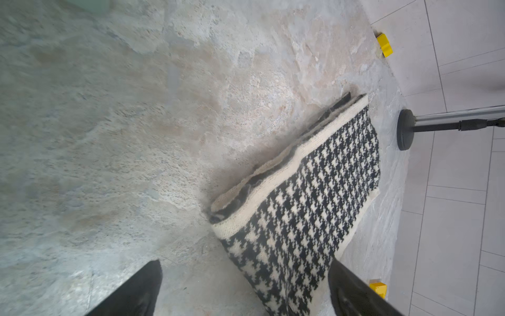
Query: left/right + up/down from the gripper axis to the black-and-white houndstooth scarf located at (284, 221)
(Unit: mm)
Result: It's 46 mm right and 66 mm down.
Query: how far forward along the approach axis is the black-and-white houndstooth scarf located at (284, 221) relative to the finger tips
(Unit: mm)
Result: 99 mm along the approach axis.
